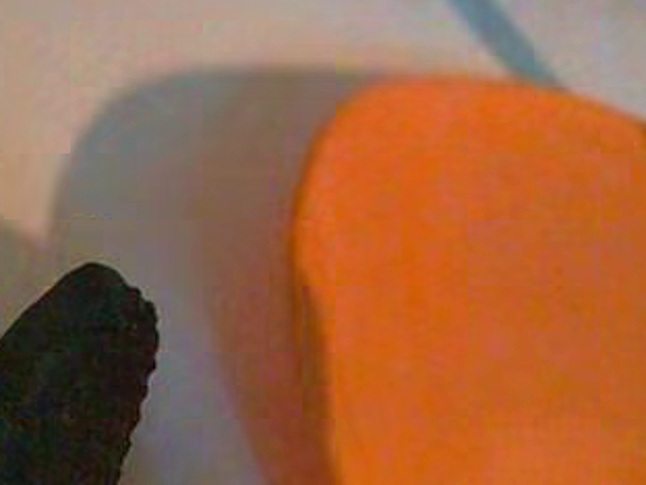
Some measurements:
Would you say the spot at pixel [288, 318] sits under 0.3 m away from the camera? yes
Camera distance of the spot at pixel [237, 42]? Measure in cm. 18.2 cm
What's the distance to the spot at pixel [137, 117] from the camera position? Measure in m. 0.153 m
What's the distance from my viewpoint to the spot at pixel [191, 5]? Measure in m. 0.182 m
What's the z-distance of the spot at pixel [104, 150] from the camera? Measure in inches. 5.7 in
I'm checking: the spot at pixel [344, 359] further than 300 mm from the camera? no
